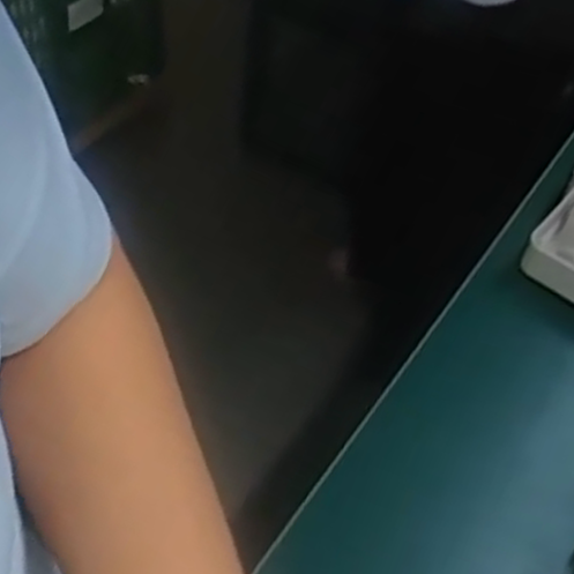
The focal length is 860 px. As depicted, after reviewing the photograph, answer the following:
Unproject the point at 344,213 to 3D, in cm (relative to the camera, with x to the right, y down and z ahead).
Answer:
(10.8, -14.9, 174.4)

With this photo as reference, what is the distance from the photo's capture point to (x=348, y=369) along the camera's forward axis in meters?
1.802

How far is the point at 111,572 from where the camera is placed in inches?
12.76

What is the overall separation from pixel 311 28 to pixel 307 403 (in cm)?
76.8

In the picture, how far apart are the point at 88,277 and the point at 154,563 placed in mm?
115

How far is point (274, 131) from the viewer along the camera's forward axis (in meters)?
1.721

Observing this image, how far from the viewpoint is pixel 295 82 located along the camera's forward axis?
164.5cm

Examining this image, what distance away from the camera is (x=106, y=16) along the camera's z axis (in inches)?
57.52

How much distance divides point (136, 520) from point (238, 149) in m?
1.516

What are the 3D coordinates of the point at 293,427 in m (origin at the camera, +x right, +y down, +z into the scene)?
(0.007, 0.298, 1.841)

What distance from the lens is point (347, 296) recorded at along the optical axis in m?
1.802

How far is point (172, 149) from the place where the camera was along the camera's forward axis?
73.33 inches

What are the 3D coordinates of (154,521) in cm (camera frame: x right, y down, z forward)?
(-5.3, 9.2, 33.5)

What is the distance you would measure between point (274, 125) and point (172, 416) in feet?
4.629

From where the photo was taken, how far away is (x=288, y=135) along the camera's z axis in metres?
1.717

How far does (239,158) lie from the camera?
1.805 m

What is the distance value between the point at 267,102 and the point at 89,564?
1.464 m
